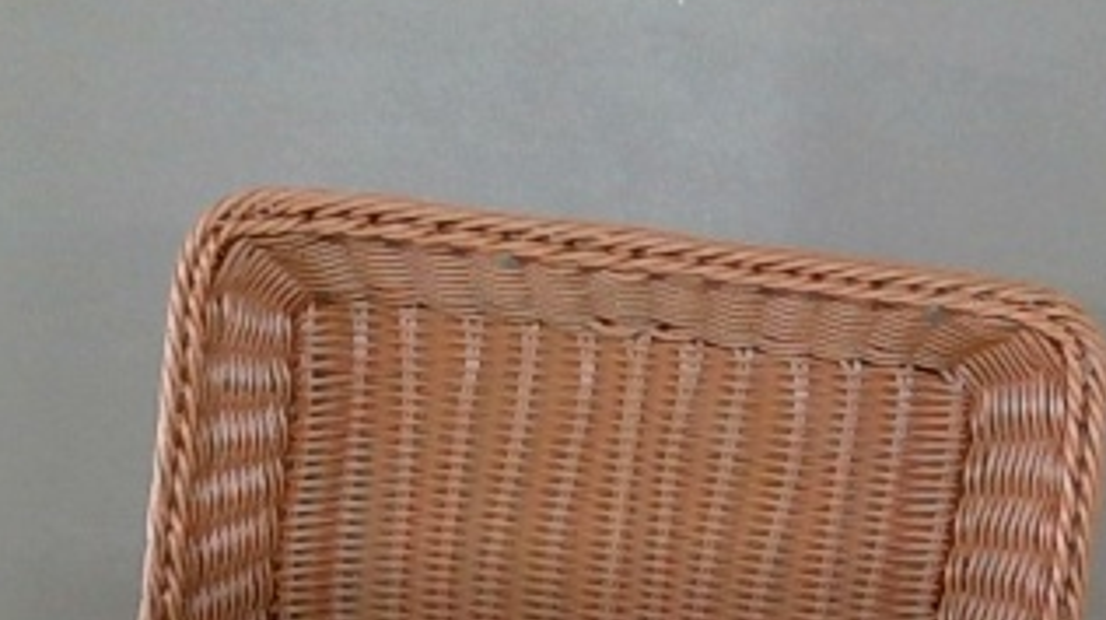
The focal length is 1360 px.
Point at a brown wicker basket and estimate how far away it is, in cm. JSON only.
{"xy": [596, 555], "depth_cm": 55.7}
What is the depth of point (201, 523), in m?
0.508
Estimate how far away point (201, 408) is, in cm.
49.8
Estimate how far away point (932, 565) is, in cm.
55.7
